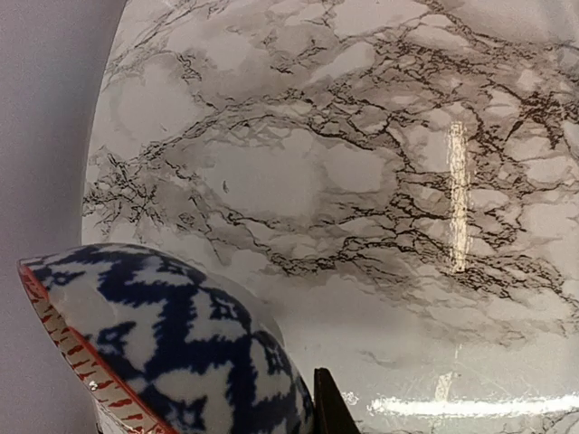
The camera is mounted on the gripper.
If I'm looking through this camera, how far away is the point at (x=522, y=194)? No need to be exact. Don't use digits.
twelve centimetres
If I'm looking through this camera, how far away is the point at (x=478, y=195)? No need to be exact. Don't use digits.
thirteen centimetres
If I'm looking through this camera, how far away is the point at (x=236, y=236)? No need to be exact. Don't use digits.
seventeen centimetres
If I'm looking through this camera, how far away is the point at (x=394, y=38)? No need to be exact. Don't use digits.
fourteen centimetres
If I'm looking through this camera, how far away is the point at (x=531, y=407)? No need to be exact. Don't use digits.
eleven centimetres
